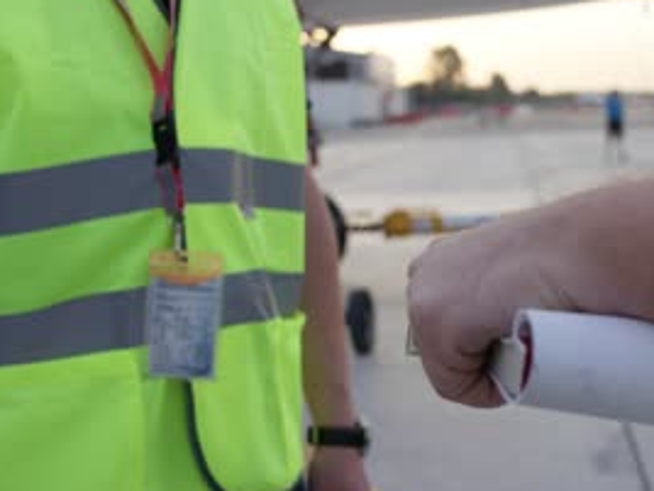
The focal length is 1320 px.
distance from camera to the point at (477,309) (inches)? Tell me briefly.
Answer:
From where the picture was taken, the point at (477,309) is about 30.2 inches away.
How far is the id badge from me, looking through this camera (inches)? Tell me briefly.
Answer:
The camera is separated from the id badge by 46.2 inches.
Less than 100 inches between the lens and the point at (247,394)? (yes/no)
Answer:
Yes.
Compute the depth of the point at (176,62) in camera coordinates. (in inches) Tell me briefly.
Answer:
From the lens, the point at (176,62) is about 46.8 inches away.
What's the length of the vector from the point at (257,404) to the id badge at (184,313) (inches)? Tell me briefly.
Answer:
The distance separating the point at (257,404) and the id badge at (184,313) is roughly 5.1 inches.
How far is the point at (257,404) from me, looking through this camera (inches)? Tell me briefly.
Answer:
Seen from the camera, the point at (257,404) lies at a depth of 49.1 inches.
